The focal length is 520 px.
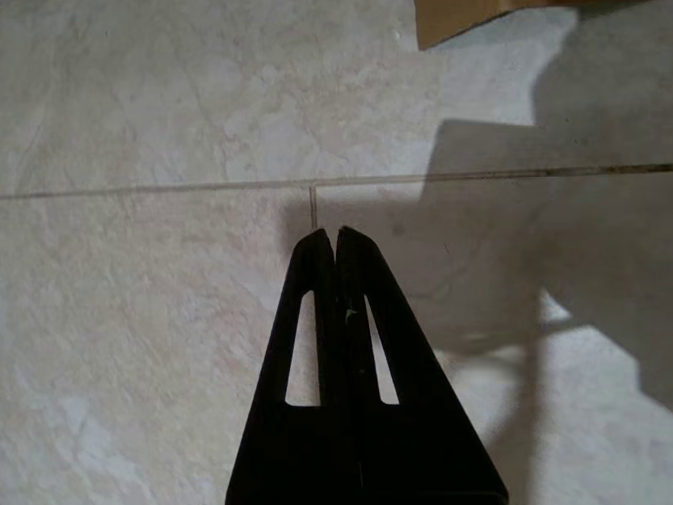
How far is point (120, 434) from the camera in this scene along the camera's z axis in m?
0.366

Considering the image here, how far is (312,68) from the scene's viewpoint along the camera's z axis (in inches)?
9.89

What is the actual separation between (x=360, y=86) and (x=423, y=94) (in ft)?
0.097

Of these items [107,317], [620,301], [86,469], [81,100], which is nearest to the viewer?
[620,301]

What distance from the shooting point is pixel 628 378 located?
22.5cm

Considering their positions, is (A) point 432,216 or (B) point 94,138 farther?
(B) point 94,138

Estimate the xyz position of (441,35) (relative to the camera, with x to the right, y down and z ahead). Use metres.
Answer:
(0.041, -0.085, 0.211)

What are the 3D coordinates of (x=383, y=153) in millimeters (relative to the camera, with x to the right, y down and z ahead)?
(21, -46, 246)

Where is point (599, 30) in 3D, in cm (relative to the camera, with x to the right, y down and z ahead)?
(9.7, -8.3, 20.4)

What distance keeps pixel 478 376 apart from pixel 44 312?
0.311 meters

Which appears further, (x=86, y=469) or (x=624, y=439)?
(x=86, y=469)

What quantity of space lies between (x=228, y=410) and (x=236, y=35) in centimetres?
21.6

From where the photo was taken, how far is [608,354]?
22.6 cm

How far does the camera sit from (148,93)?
0.293 metres

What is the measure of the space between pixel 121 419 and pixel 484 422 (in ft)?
0.831

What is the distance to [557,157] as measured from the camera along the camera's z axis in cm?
21.9

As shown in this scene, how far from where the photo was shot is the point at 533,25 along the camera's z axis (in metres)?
0.212

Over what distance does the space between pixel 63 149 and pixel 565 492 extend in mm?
346

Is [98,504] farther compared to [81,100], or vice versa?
[98,504]

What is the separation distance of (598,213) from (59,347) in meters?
0.360

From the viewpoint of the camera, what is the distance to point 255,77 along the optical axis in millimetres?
264

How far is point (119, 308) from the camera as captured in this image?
339 mm

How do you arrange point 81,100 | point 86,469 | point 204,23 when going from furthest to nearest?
point 86,469, point 81,100, point 204,23
